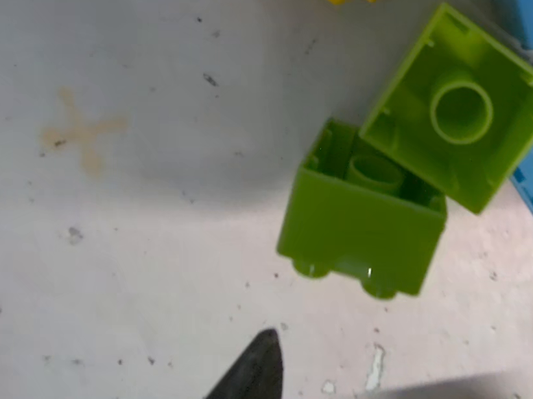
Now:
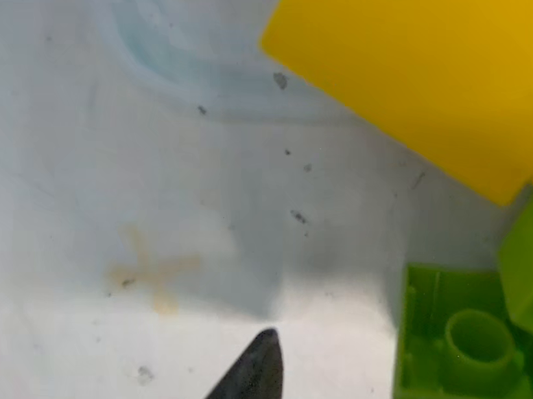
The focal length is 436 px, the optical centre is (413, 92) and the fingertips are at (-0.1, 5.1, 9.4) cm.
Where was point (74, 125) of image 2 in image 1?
out of view
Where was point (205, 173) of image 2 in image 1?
[128, 39]
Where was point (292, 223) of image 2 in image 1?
[204, 85]
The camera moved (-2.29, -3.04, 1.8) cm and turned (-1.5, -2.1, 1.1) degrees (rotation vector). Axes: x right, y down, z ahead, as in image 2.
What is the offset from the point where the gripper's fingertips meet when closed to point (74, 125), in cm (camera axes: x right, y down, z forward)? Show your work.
Same point in image 1: out of view, so can't triangulate
Depth: about 9.2 cm
Right of the camera = (x - centre x) * depth / focal length = (74 - 413) * 9.2 / 436 = -7.2 cm
Down from the camera = (y - centre y) * depth / focal length = (125 - 92) * 9.2 / 436 = 0.7 cm
Offset = (right, down, depth) - fingertips = (-7.2, 0.7, 9.2) - (-0.1, 5.1, 9.4) = (-7.1, -4.4, -0.2) cm
Is that point where the fingertips would close? no
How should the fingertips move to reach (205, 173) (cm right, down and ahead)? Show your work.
Same point in image 1: (128, 39)
Lens distortion: small
With the camera's turn undone = (128, 39) rotated by (1.5, 2.1, -1.1) degrees = (148, 34)
Shift in y = 34 - 173 = -139 px
Pixels from centre = 34 - 92 = -58 px
Depth = (focal length * move down - pixels from centre * move ahead) / shift = (436 * (-3.04) - (-58) * 1.8) / (-139) = (-1325.44 - (-104.4)) / (-139) = -1221.04 / (-139) = 8.8 cm
Right of the camera = (x - centre x) * depth / focal length = (205 - 413) * 8.8 / 436 = -4.2 cm
Down from the camera = (y - centre y) * depth / focal length = (173 - 92) * 8.8 / 436 = 1.6 cm
Offset = (right, down, depth) - fingertips = (-4.2, 1.6, 8.8) - (-0.1, 5.1, 9.4) = (-4.1, -3.5, -0.6) cm
Is that point where the fingertips would close? no
